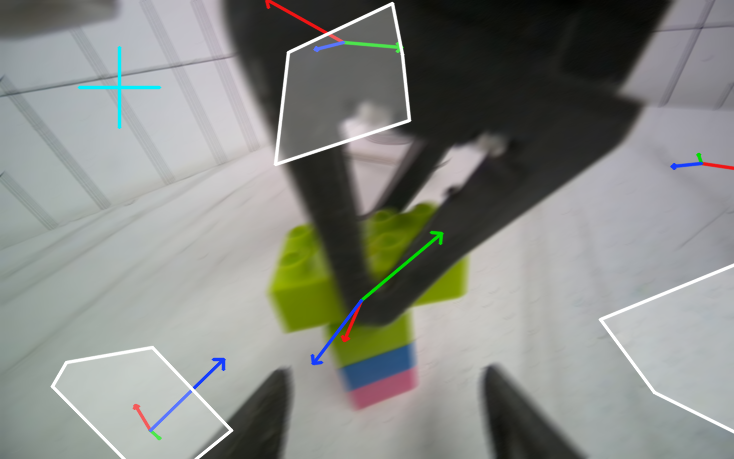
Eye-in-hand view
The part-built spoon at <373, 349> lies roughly 1 centimeter from the fingertips.
